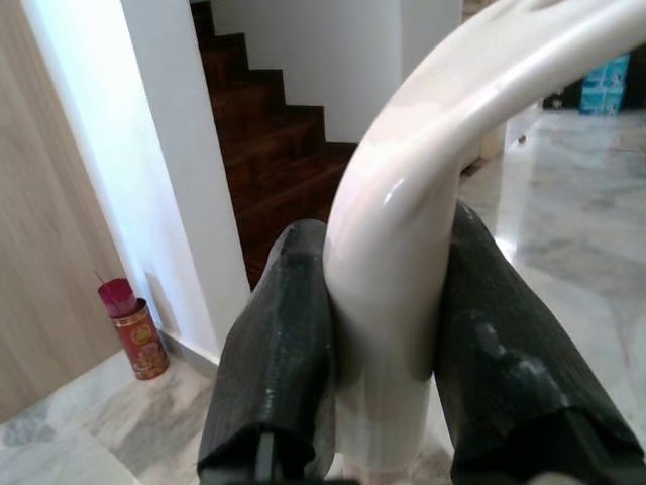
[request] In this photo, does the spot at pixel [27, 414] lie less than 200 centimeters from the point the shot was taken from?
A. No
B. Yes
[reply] B.
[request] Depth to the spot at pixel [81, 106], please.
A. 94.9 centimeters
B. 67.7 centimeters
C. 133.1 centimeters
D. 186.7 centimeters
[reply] A.
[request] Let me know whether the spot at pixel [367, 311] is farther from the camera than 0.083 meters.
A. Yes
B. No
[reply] B.
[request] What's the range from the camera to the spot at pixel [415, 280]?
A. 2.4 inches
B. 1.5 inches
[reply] A.
